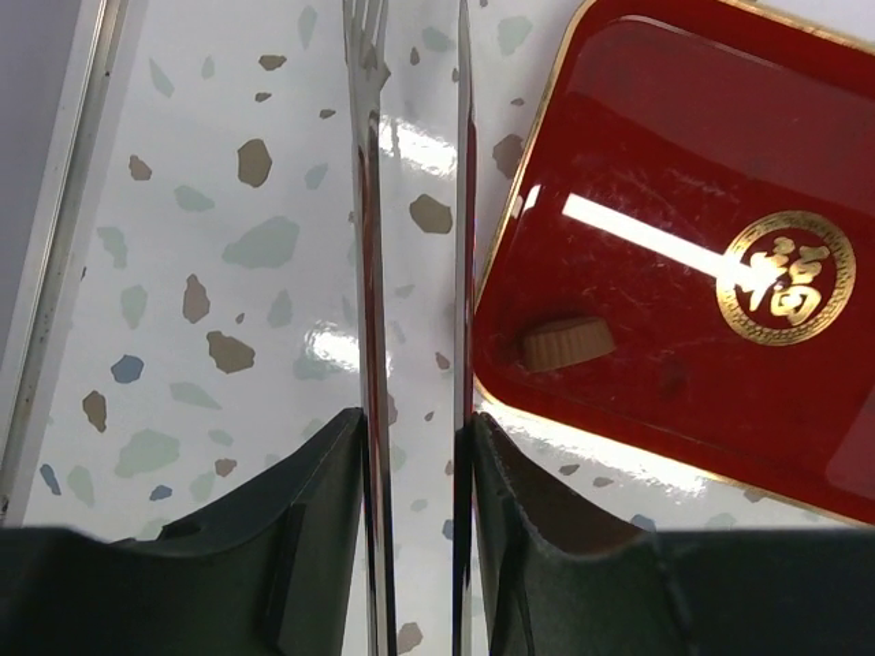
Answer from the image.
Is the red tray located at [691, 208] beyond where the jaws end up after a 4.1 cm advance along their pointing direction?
Yep
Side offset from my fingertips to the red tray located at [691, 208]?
Right: 10.7 cm
